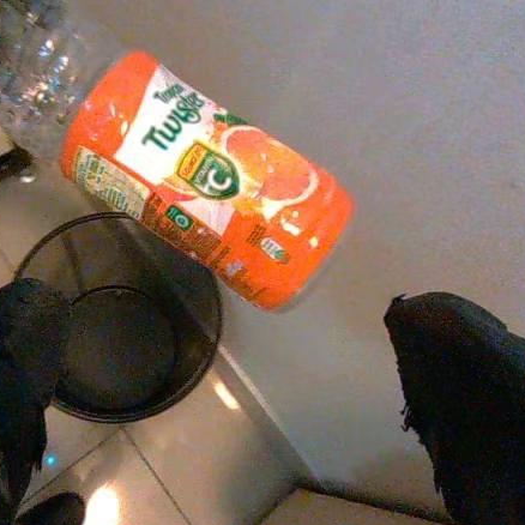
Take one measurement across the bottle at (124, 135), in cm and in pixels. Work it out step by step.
True span ≈ 4.5 cm
Edges: (88, 190), (168, 72)
Span in pixels = √((168 − 88)² + (190 − 72)²) = 143 px
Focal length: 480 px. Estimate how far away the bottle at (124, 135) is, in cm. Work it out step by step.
Depth = focal length × true span / span in pixels = 480 × 4.5 / 143 = 15.1 cm
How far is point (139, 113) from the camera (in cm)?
14.3
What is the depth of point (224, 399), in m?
0.726
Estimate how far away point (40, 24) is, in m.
0.148
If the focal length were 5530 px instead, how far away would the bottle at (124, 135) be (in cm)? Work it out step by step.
Depth = focal length × true span / span in pixels = 5530 × 4.5 / 143 = 174.0 cm
